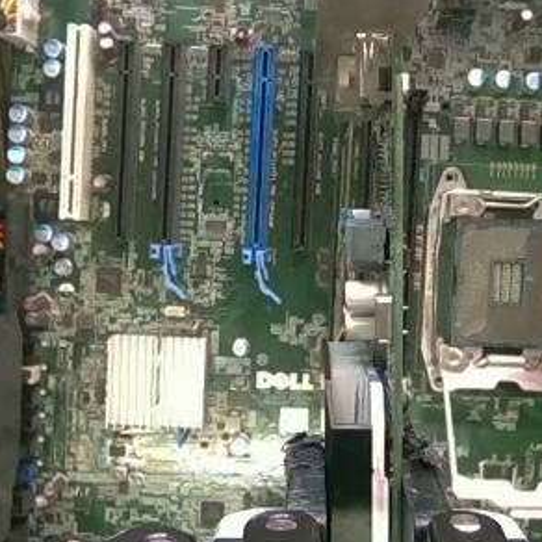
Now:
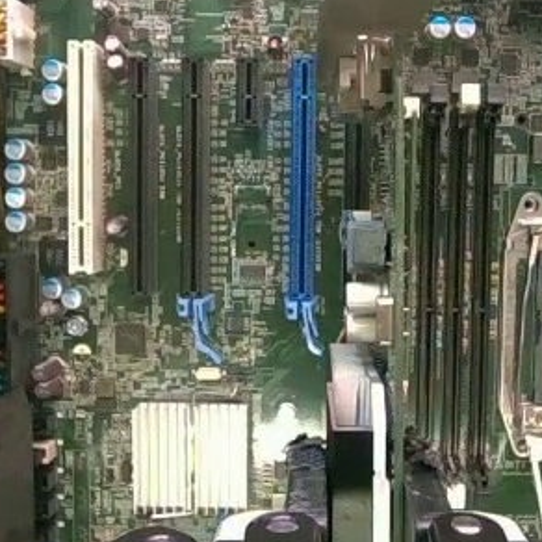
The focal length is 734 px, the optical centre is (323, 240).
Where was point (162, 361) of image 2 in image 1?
[135, 299]
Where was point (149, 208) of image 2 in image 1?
[130, 169]
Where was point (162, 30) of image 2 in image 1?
[147, 19]
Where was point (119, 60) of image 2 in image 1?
[110, 42]
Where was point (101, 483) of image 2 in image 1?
[77, 404]
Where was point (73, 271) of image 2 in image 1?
[63, 218]
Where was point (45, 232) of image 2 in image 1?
[39, 186]
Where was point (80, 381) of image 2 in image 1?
[64, 315]
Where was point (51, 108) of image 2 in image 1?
[50, 80]
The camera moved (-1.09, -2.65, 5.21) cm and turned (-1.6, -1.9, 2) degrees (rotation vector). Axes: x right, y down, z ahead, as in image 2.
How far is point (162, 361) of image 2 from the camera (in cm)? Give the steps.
Match in image 1: (135, 299)
Lens distortion: small
Without the rotation = (135, 299) rotated by (1.6, 1.9, -2) degrees = (163, 284)
Shift in y = 284 - 361 = -77 px
Pixels from centre = 284 - 240 = 44 px
Depth = (focal length * move down - pixels from centre * move ahead) / shift = (734 * (-2.65) - 44 * 5.21) / (-77) = (-1945.1 - 229.24) / (-77) = -2174.34 / (-77) = 28.2 cm
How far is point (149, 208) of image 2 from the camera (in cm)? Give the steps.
Match in image 1: (130, 169)
Lens distortion: small
Without the rotation = (130, 169) rotated by (1.6, 1.9, -2) degrees = (153, 155)
Shift in y = 155 - 208 = -53 px
Pixels from centre = 155 - 240 = -85 px
Depth = (focal length * move down - pixels from centre * move ahead) / shift = (734 * (-2.65) - (-85) * 5.21) / (-53) = (-1945.1 - (-442.85)) / (-53) = -1502.25 / (-53) = 28.3 cm
